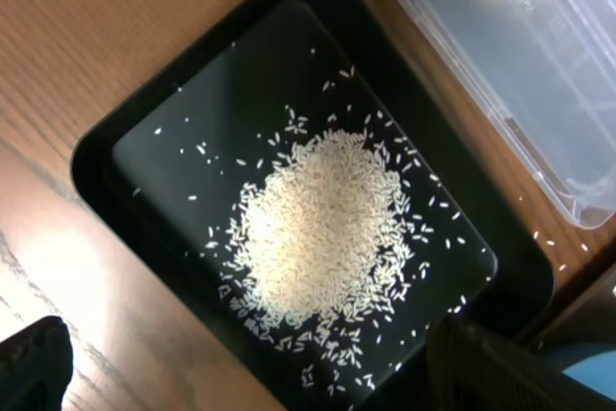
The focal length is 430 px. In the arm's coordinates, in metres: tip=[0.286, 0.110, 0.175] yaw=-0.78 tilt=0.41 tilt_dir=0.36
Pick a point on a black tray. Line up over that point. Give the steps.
Black tray: pixel (301, 31)
Where the gripper would land: (194, 212)
Error right in the picture ~ 0.068 m
Error up in the picture ~ 0.115 m
Picture right, in the arm's axes = (cos(yaw), sin(yaw)) = (cos(-0.78), sin(-0.78)) = (0.711, -0.703)
Picture up, in the arm's axes = (-sin(yaw), cos(yaw)) = (0.703, 0.711)
Move = error right * picture right + error up * picture up = 0.068 * (0.711, -0.703) + 0.115 * (0.703, 0.711) = (0.129, 0.034) m
New position = tip + move = (0.286, 0.110) + (0.129, 0.034) = (0.415, 0.144) m
Distance to move = sqrt(0.129**2 + 0.034**2) = 0.133 m
Lined up before moving (within 0.02 m)? 0.133 >= 0.02, so no
